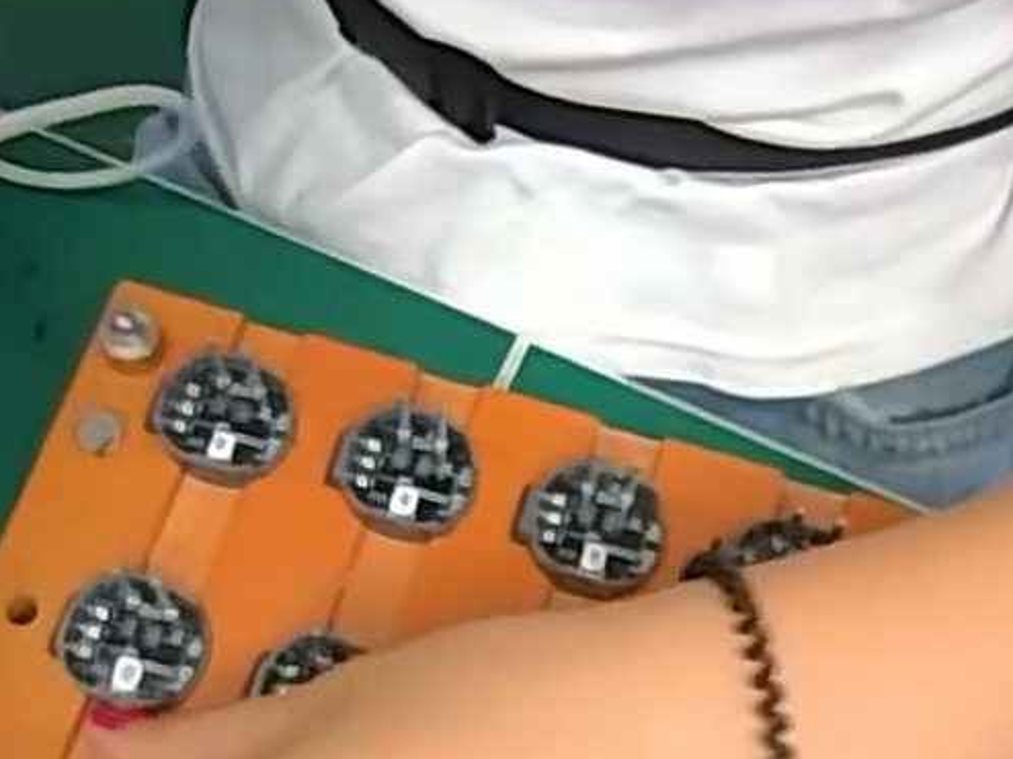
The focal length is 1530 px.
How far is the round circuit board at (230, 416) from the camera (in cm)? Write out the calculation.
Edges: (149, 416), (294, 416)
True span ≈ 3.0 cm
Span in pixels = 294 - 149 = 145 px
Distance = focal length * true span / span in pixels = 1530 * 3.0 / 145 = 31.7 cm
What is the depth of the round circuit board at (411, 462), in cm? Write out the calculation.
Edges: (328, 470), (476, 470)
True span ≈ 3.0 cm
Span in pixels = 476 - 328 = 148 px
Distance = focal length * true span / span in pixels = 1530 * 3.0 / 148 = 31.0 cm
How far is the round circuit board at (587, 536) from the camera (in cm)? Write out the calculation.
Edges: (512, 527), (664, 527)
True span ≈ 3.1 cm
Span in pixels = 664 - 512 = 152 px
Distance = focal length * true span / span in pixels = 1530 * 3.1 / 152 = 31.2 cm
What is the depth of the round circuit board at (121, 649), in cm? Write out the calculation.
Edges: (54, 641), (208, 641)
True span ≈ 3.0 cm
Span in pixels = 208 - 54 = 154 px
Distance = focal length * true span / span in pixels = 1530 * 3.0 / 154 = 29.8 cm
